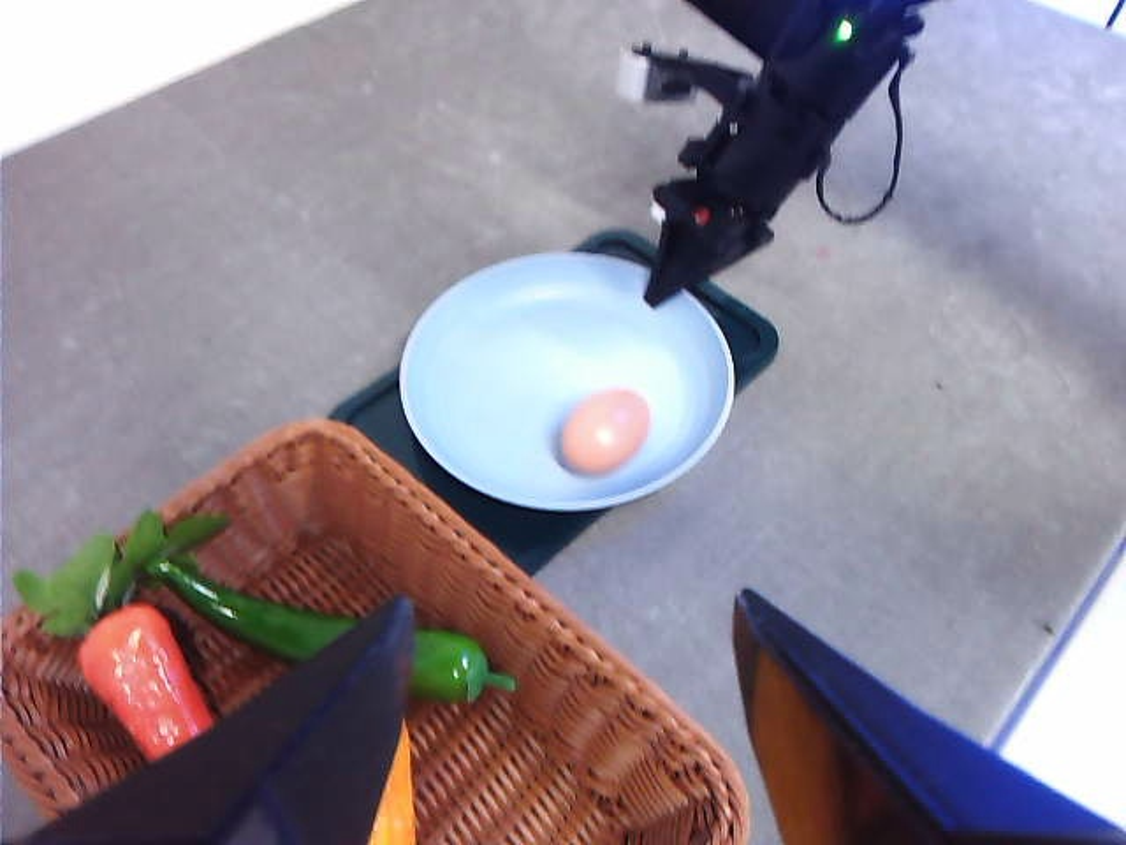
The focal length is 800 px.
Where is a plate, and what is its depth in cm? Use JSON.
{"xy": [537, 333], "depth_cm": 54.3}
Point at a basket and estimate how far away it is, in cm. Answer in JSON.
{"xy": [581, 757], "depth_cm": 37.0}
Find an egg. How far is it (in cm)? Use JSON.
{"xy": [604, 435], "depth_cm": 45.8}
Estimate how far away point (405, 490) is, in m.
0.396
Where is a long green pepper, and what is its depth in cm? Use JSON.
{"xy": [451, 664], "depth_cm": 36.1}
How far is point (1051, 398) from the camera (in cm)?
52.4
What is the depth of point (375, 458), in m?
0.409
